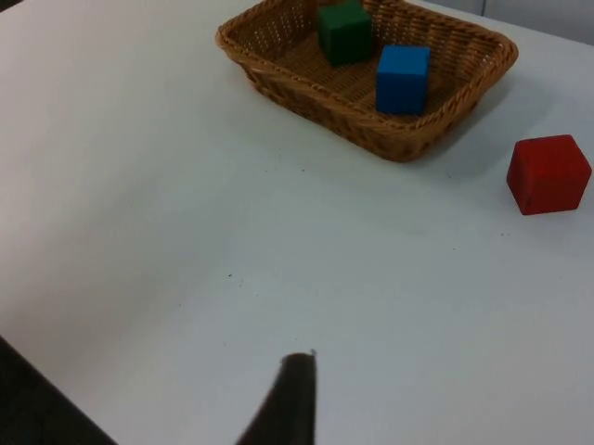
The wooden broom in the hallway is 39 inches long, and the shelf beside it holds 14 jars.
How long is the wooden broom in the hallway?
The wooden broom is 39 inches long.
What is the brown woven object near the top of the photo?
It is a basket.
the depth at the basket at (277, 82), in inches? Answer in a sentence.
The camera is separated from the basket at (277, 82) by 23.3 in.
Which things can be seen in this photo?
A basket, a green cube, a blue cube, a red cube, a white tabletop and dark gripper parts at the edge can be seen.
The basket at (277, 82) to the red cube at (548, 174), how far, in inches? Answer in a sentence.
As the crow flies, the basket at (277, 82) to the red cube at (548, 174) is 10.9 in.
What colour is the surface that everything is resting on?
The surface is white.
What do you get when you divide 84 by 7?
Dividing 84 by 7 gives 12.
